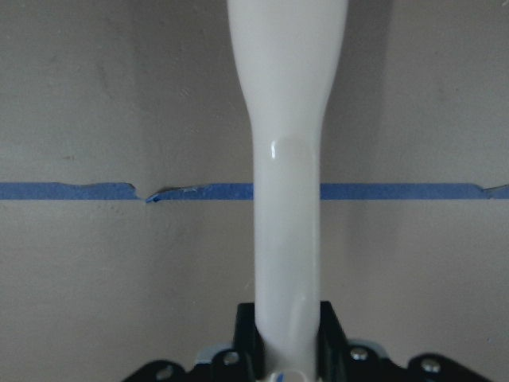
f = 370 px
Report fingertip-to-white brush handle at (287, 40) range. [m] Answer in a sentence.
The straight-line distance between the gripper tips and the white brush handle at (287, 40) is 0.115 meters.

